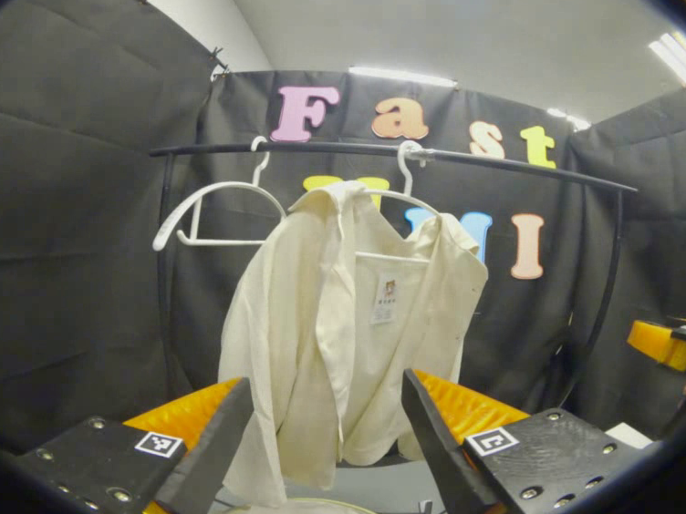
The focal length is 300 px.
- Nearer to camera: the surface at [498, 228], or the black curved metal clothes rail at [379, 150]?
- The black curved metal clothes rail at [379, 150].
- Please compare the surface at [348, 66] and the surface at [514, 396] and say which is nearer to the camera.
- The surface at [514, 396].
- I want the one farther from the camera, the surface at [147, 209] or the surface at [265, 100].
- The surface at [265, 100].
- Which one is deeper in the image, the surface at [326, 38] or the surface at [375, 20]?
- The surface at [326, 38].
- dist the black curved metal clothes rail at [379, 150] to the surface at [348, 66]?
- 256.4 cm.
